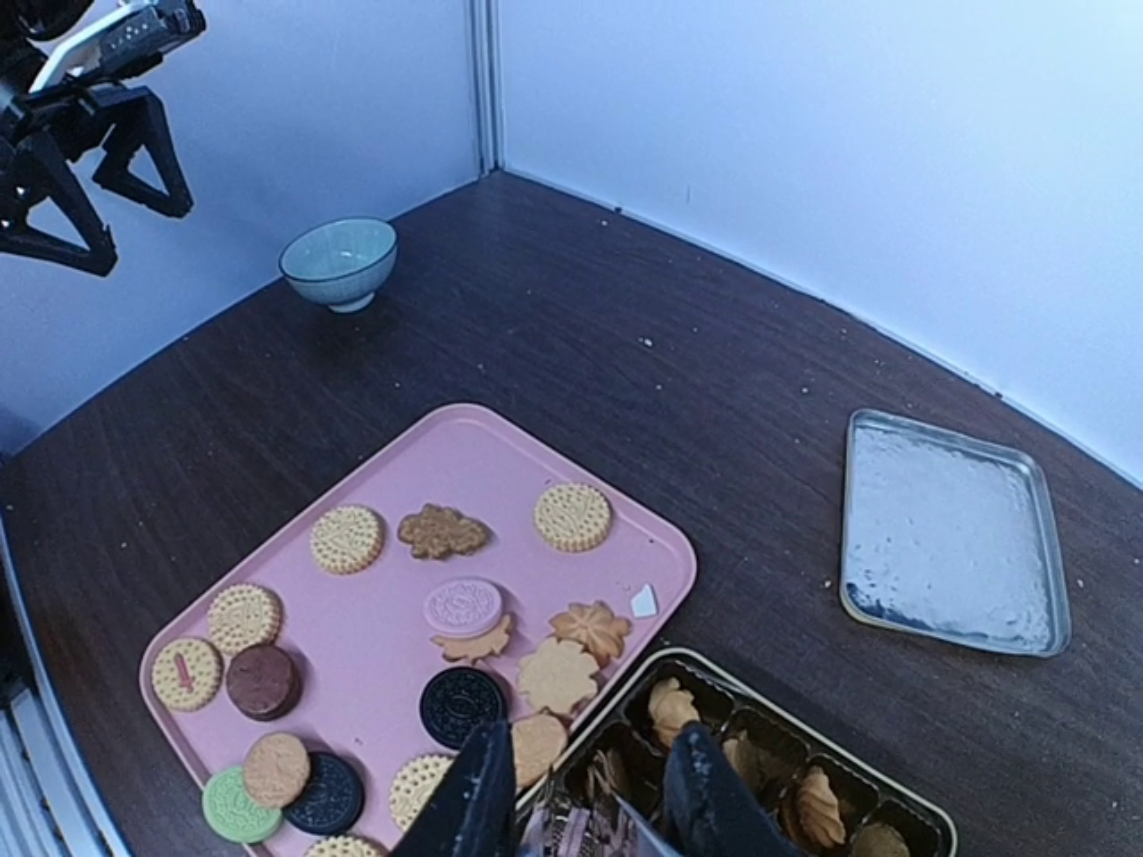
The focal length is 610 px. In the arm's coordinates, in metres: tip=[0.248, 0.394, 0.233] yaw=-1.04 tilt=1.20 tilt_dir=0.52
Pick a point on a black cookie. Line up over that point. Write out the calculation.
Black cookie: pixel (461, 697)
Going straight down, the gripper lands at: (585, 851)
Gap right in the image ≈ -0.064 m
Gap up in the image ≈ 0.079 m
Image right, in the arm's axes = (cos(yaw), sin(yaw)) = (cos(-1.04), sin(-1.04)) = (0.506, -0.862)
Image up, in the arm's axes = (-sin(yaw), cos(yaw)) = (0.862, 0.506)
Move = gap right · image right + gap up · image up = -0.064 · (0.506, -0.862) + 0.079 · (0.862, 0.506) = (0.036, 0.095) m
Target = tip + move = (0.248, 0.394) + (0.036, 0.095) = (0.284, 0.489) m
Distance to move = √(0.036² + 0.095²) = 0.102 m
Lined up to begin with (within 0.02 m)? 0.102 ≥ 0.02, so no
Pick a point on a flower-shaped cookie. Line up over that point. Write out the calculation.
Flower-shaped cookie: pixel (593, 625)
Going straight down, the gripper lands at: (585, 851)
Gap right in the image ≈ 0.006 m
Gap up in the image ≈ 0.122 m
Image right, in the arm's axes = (cos(yaw), sin(yaw)) = (cos(-1.04), sin(-1.04)) = (0.506, -0.862)
Image up, in the arm's axes = (-sin(yaw), cos(yaw)) = (0.862, 0.506)
Move = gap right · image right + gap up · image up = 0.006 · (0.506, -0.862) + 0.122 · (0.862, 0.506) = (0.108, 0.057) m
Target = tip + move = (0.248, 0.394) + (0.108, 0.057) = (0.356, 0.451) m
Distance to move = √(0.108² + 0.057²) = 0.122 m
Lined up to begin with (within 0.02 m)? 0.122 ≥ 0.02, so no
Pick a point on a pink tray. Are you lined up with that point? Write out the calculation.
Pink tray: pixel (354, 629)
Going straight down, the gripper lands at: (585, 851)
Gap right in the image ≈ -0.132 m
Gap up in the image ≈ 0.118 m
Image right, in the arm's axes = (cos(yaw), sin(yaw)) = (cos(-1.04), sin(-1.04)) = (0.506, -0.862)
Image up, in the arm's axes = (-sin(yaw), cos(yaw)) = (0.862, 0.506)
Move = gap right · image right + gap up · image up = -0.132 · (0.506, -0.862) + 0.118 · (0.862, 0.506) = (0.035, 0.173) m
Target = tip + move = (0.248, 0.394) + (0.035, 0.173) = (0.283, 0.567) m
Distance to move = √(0.035² + 0.173²) = 0.177 m
Lined up (within 0.02 m)? 0.177 ≥ 0.02, so no
